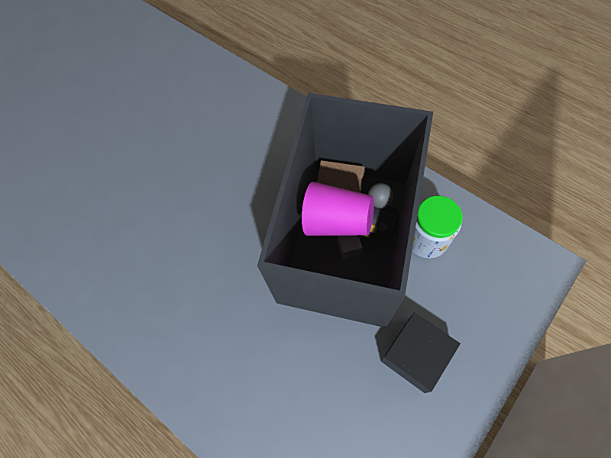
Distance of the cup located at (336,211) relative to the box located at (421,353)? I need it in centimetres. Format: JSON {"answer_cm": 26.3}
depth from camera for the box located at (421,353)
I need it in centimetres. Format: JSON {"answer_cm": 68.5}
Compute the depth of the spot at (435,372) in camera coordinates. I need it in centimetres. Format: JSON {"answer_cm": 67.2}
